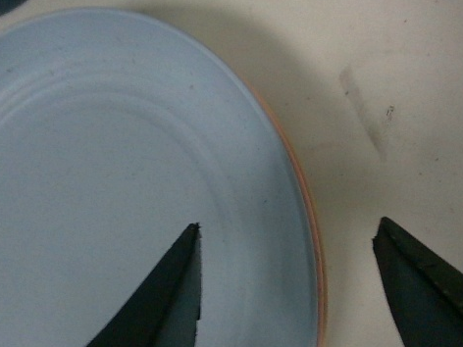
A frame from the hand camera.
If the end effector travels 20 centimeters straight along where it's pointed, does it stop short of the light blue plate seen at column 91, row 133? no
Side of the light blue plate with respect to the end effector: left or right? left
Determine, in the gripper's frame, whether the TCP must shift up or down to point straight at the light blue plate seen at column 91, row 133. down
